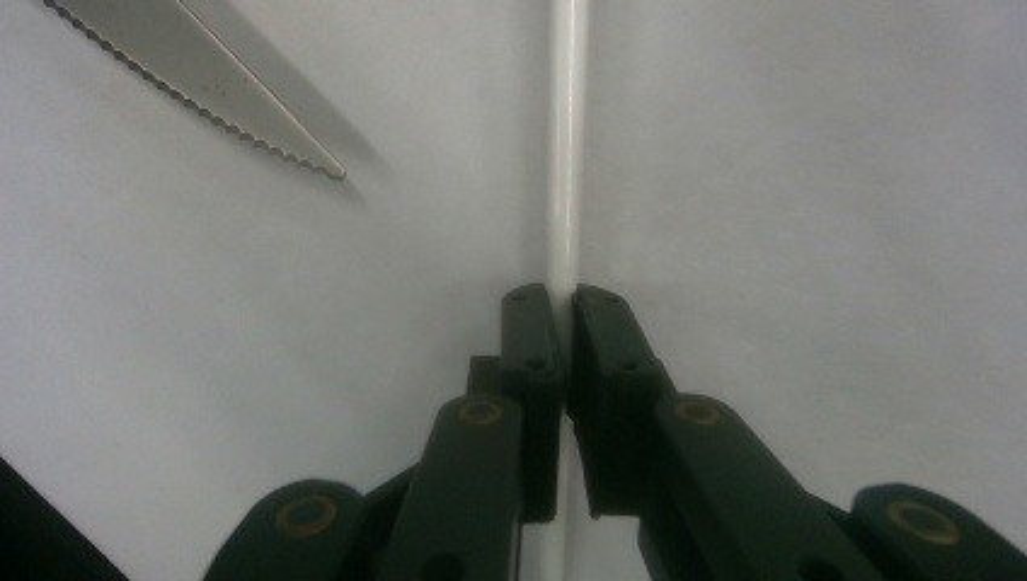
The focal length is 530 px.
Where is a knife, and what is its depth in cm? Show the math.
Position in the image: (156, 35)
Endpoints: (184, 103), (224, 45)
Size in pixels = sqrt((224 - 184)^2 + (103 - 45)^2) = 70 px
Real size: about 1.4 cm
Distance from the camera = focal length * real size / size in pixels = 530 * 1.4 / 70 = 10.6 cm
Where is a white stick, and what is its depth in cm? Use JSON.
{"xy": [572, 54], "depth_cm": 10.2}
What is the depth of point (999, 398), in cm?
11.2
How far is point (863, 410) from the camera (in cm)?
11.4
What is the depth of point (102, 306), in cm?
11.6
